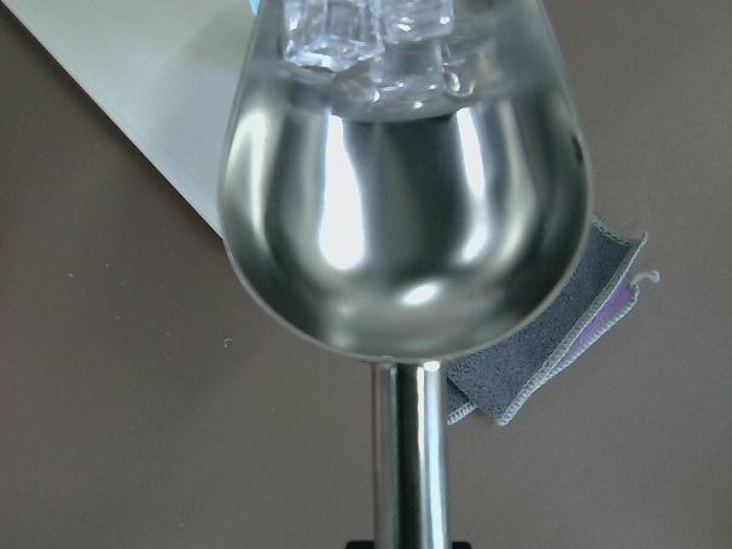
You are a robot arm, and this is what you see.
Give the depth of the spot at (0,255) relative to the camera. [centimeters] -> 31.2 centimeters, roughly.
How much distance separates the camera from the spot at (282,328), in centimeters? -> 31.5 centimeters.
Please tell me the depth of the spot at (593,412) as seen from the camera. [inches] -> Roughly 12.5 inches.
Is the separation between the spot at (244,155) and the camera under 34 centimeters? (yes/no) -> Yes
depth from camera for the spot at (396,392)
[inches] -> Depth: 4.4 inches.
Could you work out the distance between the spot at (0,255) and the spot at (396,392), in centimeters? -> I'd say 29.4 centimeters.
